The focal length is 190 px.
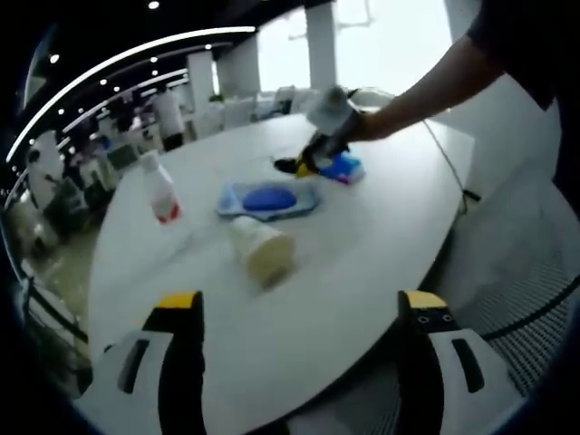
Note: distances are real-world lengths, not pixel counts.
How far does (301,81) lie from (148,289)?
378.7 cm

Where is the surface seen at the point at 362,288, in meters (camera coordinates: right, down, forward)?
(0.083, 0.099, 0.230)

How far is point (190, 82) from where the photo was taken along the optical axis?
11.918 ft

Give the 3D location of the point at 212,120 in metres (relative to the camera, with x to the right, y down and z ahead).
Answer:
(-1.384, -1.488, 2.625)

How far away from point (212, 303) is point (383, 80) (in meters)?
2.792

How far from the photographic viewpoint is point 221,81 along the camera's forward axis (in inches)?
182.63

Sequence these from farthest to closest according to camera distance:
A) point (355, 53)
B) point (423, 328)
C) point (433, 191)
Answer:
point (355, 53), point (433, 191), point (423, 328)

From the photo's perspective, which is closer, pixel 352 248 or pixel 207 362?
pixel 207 362

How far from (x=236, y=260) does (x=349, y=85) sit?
2927mm

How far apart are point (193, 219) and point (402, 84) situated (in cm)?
261.7

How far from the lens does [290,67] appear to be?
295.9 cm

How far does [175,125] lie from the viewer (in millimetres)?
1987

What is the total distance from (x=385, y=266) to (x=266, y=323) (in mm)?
180

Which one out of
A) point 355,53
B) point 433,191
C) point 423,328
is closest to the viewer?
point 423,328

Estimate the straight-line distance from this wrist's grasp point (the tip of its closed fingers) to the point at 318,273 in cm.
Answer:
13.9

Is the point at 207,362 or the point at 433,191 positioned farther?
the point at 433,191

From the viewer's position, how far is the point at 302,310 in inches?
8.37

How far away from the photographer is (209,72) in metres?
3.823

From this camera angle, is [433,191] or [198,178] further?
[198,178]

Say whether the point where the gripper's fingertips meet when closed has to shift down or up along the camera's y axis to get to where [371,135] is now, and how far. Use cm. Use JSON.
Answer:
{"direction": "up", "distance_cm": 17.7}

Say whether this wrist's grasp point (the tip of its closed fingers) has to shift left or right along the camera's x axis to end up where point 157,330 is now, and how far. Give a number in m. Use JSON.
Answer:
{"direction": "left", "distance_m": 0.062}

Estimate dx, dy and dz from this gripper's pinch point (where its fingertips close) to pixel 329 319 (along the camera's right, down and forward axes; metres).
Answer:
(0.039, 0.074, 0.076)

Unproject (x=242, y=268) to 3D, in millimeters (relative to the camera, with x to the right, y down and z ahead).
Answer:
(-82, 81, 267)

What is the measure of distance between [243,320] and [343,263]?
0.158m

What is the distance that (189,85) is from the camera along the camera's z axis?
12.327 feet

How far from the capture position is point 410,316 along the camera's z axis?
75 mm

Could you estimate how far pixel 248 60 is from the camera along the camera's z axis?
354.7 cm
